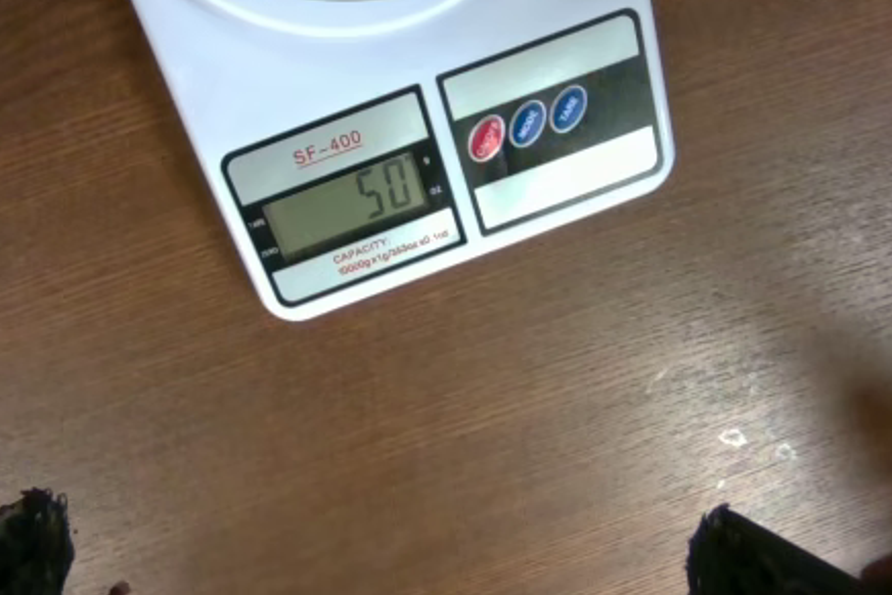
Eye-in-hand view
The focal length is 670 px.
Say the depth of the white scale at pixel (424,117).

21.4 centimetres

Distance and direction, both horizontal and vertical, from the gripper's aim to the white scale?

right 1.1 centimetres, up 3.3 centimetres

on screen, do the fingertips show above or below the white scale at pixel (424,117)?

below

